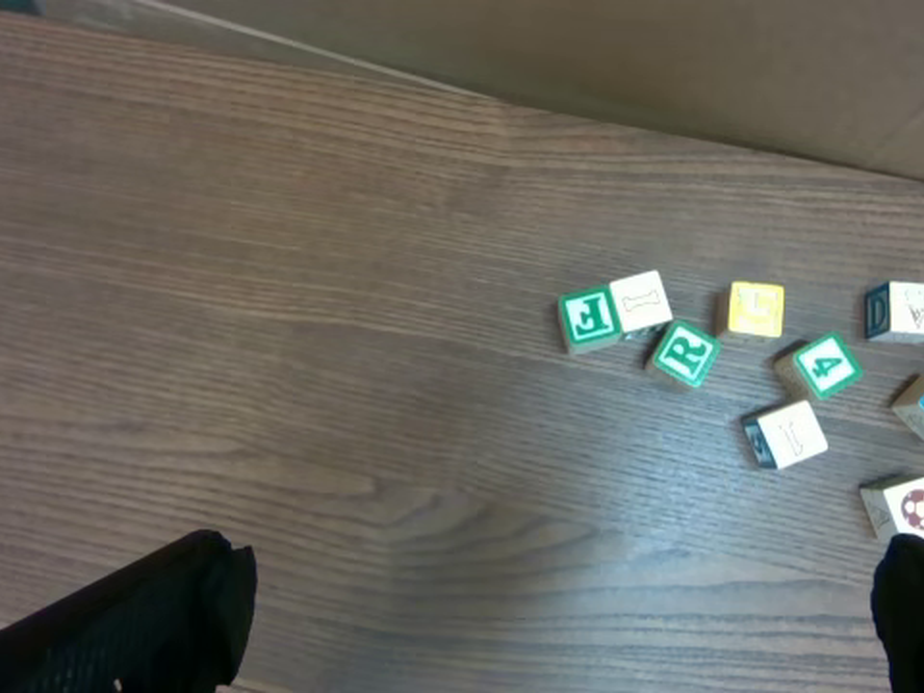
From the end effector fingertips to the yellow cube at (751, 305) it is 29 cm.
